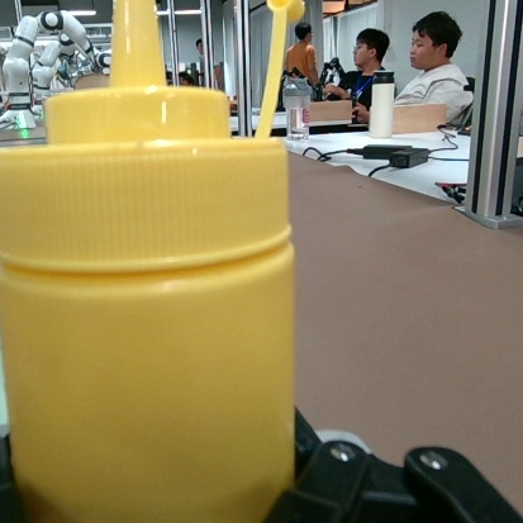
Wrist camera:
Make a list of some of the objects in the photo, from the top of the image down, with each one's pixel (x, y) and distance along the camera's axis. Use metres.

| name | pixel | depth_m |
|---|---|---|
| cardboard box | [422, 118] | 1.719 |
| white tumbler | [380, 123] | 1.627 |
| black power adapter | [371, 151] | 1.174 |
| black power adapter | [410, 157] | 1.053 |

